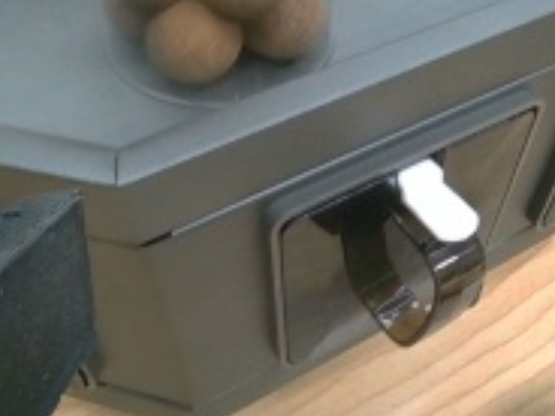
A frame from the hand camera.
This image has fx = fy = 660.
Query: Please tell me the depth of pixel (x=239, y=239) as seen from the camera. Give it in cm. A rough figure will do. Spell it out.
Result: eighteen centimetres
Query: Please tell me the depth of pixel (x=481, y=31) as seen from the camera. Give it in cm. A rough figure will do. Spell it out.
Result: seventeen centimetres
Query: Please tell me the depth of pixel (x=550, y=330) as seen from the camera. Give it in cm. A rough figure will do. Spell it out.
Result: thirty-one centimetres
Query: Please tell me the depth of pixel (x=453, y=40) as seen from the camera. Give it in cm. A rough figure will do. Spell it out.
Result: seventeen centimetres
Query: Please tell me the depth of pixel (x=526, y=390) as seen from the camera. Give it in cm. A rough figure will do. Spell it out.
Result: twenty-nine centimetres
